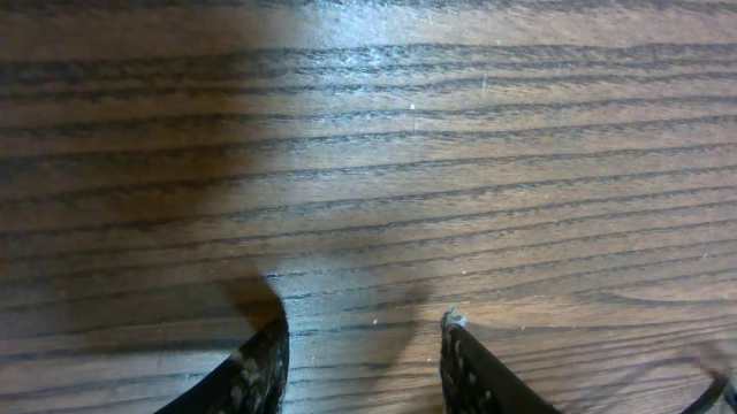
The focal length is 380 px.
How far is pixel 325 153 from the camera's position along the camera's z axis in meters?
0.084

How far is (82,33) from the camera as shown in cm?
6.3

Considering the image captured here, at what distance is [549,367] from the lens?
0.138 m

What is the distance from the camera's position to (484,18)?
0.275ft

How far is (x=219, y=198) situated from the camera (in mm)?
80

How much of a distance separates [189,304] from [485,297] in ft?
0.271

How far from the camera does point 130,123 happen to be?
0.229ft

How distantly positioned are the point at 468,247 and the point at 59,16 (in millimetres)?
100

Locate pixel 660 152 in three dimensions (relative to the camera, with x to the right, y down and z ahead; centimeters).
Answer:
(9.1, -1.7, 11.6)

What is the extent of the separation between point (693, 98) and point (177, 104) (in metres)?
0.142

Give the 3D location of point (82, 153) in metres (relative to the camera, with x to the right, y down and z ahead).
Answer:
(-0.054, -0.010, 0.069)

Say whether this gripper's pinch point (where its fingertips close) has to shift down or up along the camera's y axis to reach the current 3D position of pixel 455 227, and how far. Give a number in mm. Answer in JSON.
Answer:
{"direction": "up", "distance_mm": 29}

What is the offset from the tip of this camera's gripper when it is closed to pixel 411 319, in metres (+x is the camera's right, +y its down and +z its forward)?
(0.013, -0.001, 0.014)

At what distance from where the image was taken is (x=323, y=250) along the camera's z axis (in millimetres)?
92

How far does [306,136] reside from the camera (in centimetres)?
8.1

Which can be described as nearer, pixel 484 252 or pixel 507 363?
pixel 484 252

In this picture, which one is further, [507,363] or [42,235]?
[507,363]

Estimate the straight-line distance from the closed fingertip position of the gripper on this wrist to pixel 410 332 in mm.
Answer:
20

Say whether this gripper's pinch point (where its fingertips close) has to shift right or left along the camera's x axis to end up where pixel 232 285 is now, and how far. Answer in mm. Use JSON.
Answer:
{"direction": "left", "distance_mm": 31}

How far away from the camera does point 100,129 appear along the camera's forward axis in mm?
69

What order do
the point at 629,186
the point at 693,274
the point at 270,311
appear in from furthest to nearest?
the point at 693,274 > the point at 629,186 > the point at 270,311

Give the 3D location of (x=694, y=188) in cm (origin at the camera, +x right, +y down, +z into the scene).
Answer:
(11.2, -0.7, 12.7)

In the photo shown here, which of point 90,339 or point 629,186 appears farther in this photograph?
point 629,186

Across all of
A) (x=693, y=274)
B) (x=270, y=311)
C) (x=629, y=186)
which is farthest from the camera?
(x=693, y=274)

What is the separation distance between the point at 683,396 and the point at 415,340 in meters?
0.164

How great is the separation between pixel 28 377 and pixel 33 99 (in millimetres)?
61
